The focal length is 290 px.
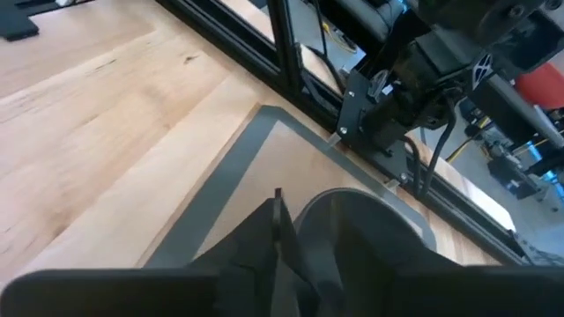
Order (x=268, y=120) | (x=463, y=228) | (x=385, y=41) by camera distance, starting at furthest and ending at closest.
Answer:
(x=385, y=41) > (x=463, y=228) > (x=268, y=120)

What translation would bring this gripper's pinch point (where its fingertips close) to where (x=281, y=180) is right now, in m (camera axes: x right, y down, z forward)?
(-0.008, 0.002, 0.184)

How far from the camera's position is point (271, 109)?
1.152 feet

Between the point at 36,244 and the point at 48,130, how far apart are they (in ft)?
0.266

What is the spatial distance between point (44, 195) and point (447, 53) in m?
0.373

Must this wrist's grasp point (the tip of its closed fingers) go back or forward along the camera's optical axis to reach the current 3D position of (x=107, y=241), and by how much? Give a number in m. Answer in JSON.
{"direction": "forward", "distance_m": 0.070}

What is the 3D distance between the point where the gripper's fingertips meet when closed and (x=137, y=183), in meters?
0.153

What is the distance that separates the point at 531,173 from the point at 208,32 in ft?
15.597

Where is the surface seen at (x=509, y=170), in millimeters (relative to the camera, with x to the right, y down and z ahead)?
(2782, 123, 3413)

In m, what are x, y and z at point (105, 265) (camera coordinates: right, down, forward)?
(-0.105, 0.064, 0.172)

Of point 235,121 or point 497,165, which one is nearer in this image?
point 235,121

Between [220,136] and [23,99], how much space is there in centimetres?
14.9

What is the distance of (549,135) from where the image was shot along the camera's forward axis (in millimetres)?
593

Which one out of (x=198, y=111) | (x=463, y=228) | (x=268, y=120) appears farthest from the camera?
(x=463, y=228)

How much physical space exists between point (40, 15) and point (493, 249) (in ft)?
2.096

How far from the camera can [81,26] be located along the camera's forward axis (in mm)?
264

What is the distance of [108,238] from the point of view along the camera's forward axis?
0.181 m

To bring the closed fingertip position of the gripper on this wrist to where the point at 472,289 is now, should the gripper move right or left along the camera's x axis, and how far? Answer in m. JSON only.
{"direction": "right", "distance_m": 0.016}

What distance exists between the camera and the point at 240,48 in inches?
14.26

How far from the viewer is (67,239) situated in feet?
0.553

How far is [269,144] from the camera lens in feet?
1.026

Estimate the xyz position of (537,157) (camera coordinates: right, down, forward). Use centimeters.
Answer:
(339.7, -3.9, 372.6)

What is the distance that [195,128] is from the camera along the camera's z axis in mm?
270

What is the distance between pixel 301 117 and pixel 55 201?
0.899 ft

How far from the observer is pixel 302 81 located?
37.7 centimetres

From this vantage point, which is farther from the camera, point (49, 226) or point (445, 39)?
point (445, 39)
